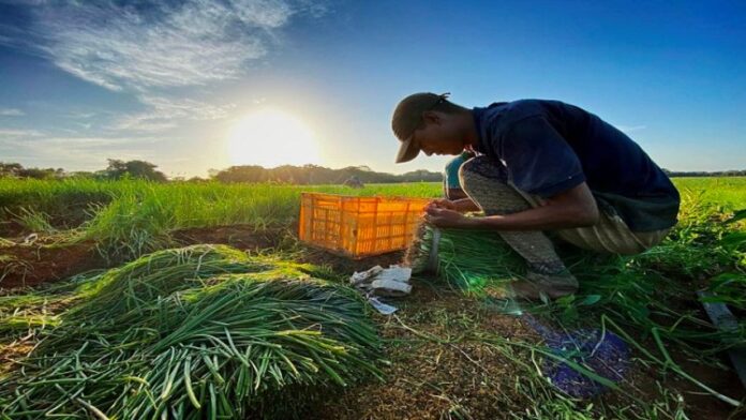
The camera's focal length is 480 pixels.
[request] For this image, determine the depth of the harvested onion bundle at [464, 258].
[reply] 136.7 centimeters
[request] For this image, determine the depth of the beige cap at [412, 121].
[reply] 124.6 centimeters
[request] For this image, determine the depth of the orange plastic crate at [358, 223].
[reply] 185.2 centimeters
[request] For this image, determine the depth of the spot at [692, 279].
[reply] 151.9 centimeters
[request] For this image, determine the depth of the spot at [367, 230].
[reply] 191.4 centimeters
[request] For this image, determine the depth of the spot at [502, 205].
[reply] 127.6 centimeters
